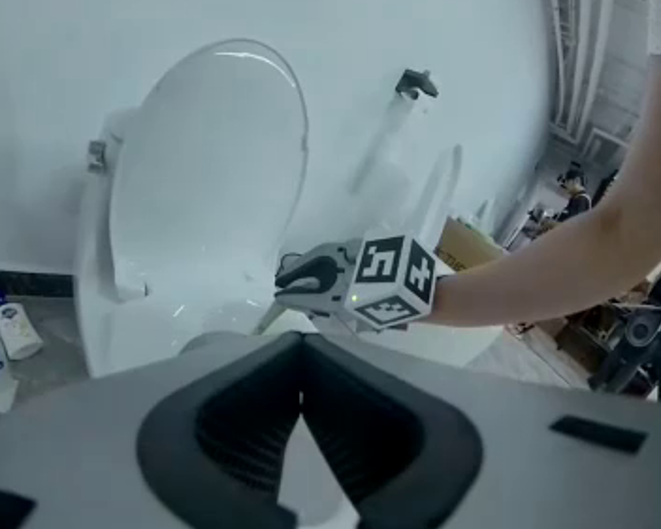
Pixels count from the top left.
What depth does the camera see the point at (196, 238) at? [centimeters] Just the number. 45.6
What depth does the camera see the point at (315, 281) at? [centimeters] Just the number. 37.9
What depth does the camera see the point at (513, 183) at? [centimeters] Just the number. 327.3
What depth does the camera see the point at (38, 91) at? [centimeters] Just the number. 31.3
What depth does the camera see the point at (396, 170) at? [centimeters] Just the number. 131.1
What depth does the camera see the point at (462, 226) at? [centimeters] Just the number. 166.9
